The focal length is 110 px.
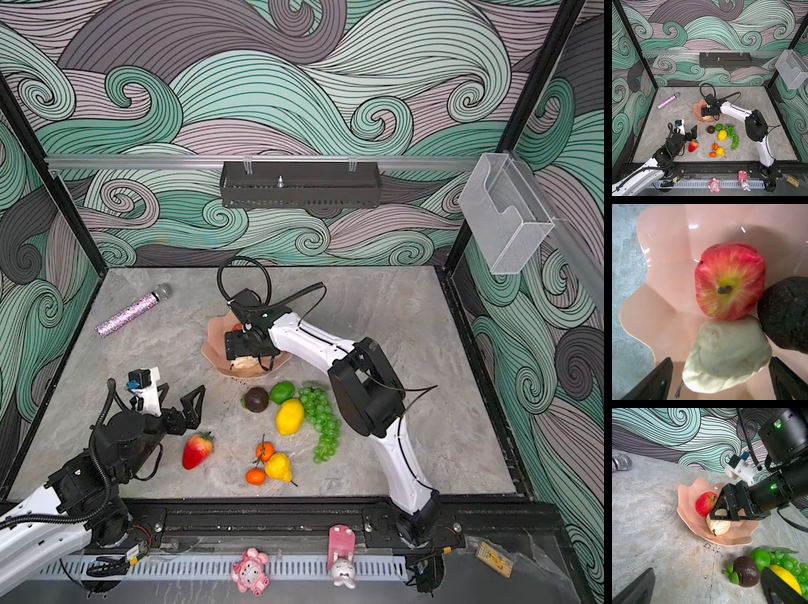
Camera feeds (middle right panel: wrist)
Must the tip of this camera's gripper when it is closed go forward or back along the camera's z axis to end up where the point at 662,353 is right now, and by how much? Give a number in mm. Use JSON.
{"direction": "forward", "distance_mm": 45}

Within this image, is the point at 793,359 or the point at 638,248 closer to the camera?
the point at 793,359

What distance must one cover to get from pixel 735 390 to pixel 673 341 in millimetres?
92

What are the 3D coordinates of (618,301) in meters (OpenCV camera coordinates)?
(-0.174, -0.001, 0.231)

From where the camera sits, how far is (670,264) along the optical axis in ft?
0.442

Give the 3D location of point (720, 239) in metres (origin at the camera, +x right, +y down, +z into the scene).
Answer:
(0.012, -0.067, 0.124)

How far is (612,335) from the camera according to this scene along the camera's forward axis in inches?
9.52

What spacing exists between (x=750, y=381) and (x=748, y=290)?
0.109 meters

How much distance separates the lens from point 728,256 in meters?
0.076

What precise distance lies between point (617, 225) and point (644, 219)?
163 mm

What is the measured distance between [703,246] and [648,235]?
0.056m

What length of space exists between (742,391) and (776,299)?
11.0 centimetres

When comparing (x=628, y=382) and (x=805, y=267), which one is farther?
(x=628, y=382)

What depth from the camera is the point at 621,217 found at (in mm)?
213

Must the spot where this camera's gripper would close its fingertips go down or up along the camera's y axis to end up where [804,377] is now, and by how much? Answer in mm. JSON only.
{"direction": "down", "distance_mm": 23}

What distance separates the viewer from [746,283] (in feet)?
0.268

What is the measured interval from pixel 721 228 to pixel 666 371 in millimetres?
136

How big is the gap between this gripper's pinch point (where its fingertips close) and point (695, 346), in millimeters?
25

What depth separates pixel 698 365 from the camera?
95 mm

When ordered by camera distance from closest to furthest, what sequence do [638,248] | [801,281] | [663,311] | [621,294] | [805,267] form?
[801,281], [805,267], [663,311], [638,248], [621,294]

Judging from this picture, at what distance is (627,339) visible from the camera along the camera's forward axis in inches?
9.02

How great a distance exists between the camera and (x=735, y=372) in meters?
0.086

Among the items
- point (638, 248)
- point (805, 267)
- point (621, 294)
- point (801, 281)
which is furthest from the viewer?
point (621, 294)

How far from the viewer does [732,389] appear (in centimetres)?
12.9

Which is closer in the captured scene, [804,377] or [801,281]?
[801,281]

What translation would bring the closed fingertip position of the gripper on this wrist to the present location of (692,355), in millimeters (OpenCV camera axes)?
(-23, -5, 7)

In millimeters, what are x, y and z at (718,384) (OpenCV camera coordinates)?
(7, 62, 90)
